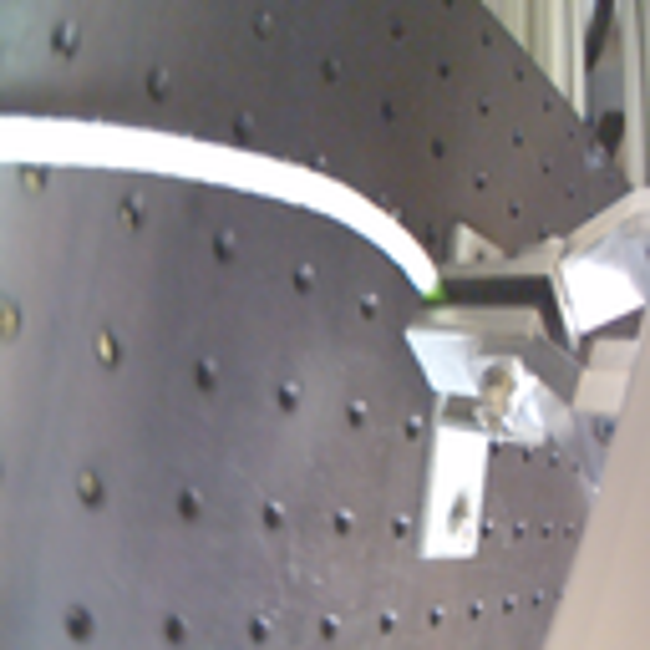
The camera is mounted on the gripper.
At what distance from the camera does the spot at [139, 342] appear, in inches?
4.7in
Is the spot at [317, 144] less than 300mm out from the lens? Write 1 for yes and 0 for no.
1
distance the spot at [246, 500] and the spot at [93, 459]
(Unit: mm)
41mm
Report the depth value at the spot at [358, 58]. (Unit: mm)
160mm
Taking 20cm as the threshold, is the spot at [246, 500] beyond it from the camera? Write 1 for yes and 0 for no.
0
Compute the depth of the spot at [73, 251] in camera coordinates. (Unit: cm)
11.0cm
